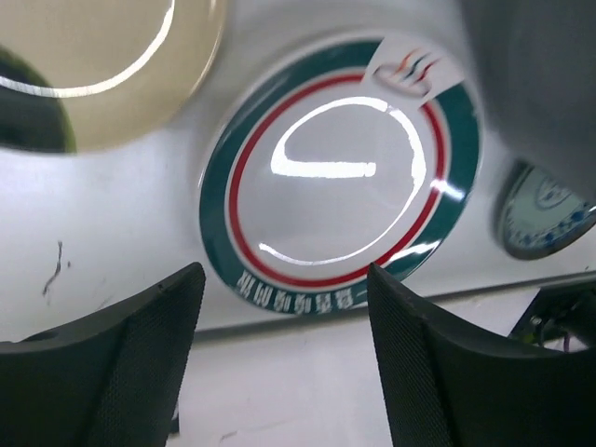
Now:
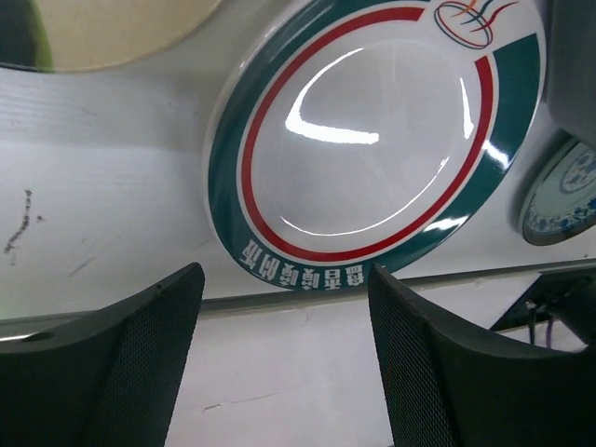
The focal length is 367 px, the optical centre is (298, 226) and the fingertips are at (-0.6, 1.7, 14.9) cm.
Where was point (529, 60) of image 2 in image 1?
[466, 102]
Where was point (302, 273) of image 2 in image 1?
[294, 299]
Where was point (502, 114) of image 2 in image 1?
[455, 146]
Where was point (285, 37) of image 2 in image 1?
[252, 103]
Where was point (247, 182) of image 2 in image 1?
[235, 220]
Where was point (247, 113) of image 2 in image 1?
[230, 158]
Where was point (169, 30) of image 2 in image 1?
[162, 110]
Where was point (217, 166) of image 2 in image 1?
[207, 202]
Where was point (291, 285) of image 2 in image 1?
[284, 310]
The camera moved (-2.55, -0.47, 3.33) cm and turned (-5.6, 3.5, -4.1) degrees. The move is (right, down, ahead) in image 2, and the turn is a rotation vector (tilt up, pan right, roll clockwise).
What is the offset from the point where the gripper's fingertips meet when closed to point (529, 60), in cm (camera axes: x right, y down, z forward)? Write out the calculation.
In image 1: (466, 102)
Lens distortion: small
With the camera's turn undone = (466, 102) rotated by (5.6, -3.5, 4.1) degrees = (455, 76)
Shift in x = 455 − 529 = -74 px
Pixels from centre = 455 − 298 = 157 px
Depth = (focal length × move right − pixels from centre × move ahead) / shift = (367 × (-2.55) − 157 × 3.33) / (-74) = (-935.85 − 522.81) / (-74) = -1458.66 / (-74) = 19.7 cm
Right of the camera ≈ 12.6 cm
Down from the camera ≈ -9.0 cm
From the fingertips = (right, down, depth) − fingertips = (12.6, -9.0, 19.7) − (-0.6, 1.7, 14.9) = (13.2, -10.7, 4.8) cm
Between the fingers? no
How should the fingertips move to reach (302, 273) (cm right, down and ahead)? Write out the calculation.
In image 1: (294, 299)
Lens distortion: small
With the camera's turn undone = (294, 299) rotated by (5.6, -3.5, 4.1) degrees = (268, 261)
Shift in x = 268 − 302 = -34 px
Pixels from centre = 268 − 298 = -30 px
Depth = (focal length × move right − pixels from centre × move ahead) / shift = (367 × (-2.55) − (-30) × 3.33) / (-34) = (-935.85 − (-99.9)) / (-34) = -835.95 / (-34) = 24.6 cm
Right of the camera = (x − centre x) × depth / focal length = (302 − 298) × 24.6 / 367 = 0.3 cm
Down from the camera = (y − centre y) × depth / focal length = (273 − 226) × 24.6 / 367 = 3.2 cm
From the fingertips = (right, down, depth) − fingertips = (0.3, 3.2, 24.6) − (-0.6, 1.7, 14.9) = (0.9, 1.5, 9.7) cm
Between the fingers? no
